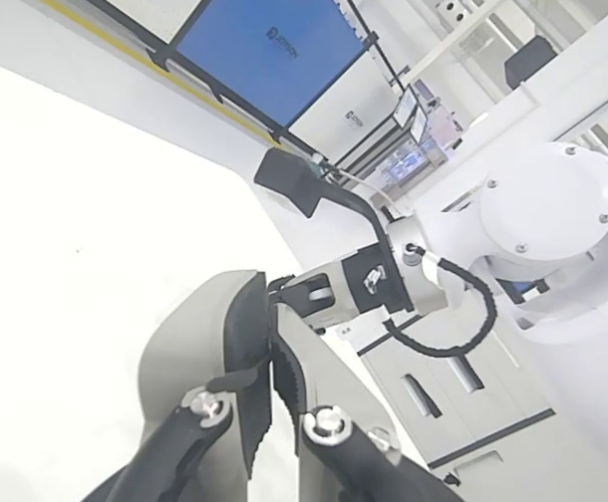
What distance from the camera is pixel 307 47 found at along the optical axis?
300.3 cm

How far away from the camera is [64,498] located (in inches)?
8.70

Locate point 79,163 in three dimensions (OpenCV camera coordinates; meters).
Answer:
(-0.217, -0.083, 0.431)

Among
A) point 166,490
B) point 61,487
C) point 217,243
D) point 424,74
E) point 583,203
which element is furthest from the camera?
point 424,74

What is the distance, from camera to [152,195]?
1.650 feet

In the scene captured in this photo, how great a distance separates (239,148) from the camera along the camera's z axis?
2965mm

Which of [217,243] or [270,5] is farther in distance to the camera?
[270,5]

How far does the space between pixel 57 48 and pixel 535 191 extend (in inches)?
83.16

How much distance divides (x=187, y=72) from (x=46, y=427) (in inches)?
107.94

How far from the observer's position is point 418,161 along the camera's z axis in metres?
4.200

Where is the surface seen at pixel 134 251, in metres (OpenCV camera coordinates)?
(-0.160, 0.001, 0.416)

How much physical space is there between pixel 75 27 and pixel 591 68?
9.937 feet

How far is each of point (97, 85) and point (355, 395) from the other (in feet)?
7.147

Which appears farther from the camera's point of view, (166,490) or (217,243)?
(217,243)

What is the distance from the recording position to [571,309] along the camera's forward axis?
0.963ft

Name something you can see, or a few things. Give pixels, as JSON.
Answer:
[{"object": "thin black zip tie", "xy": [232, 381]}]

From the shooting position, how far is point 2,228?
309 millimetres

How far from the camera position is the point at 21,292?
0.287 m
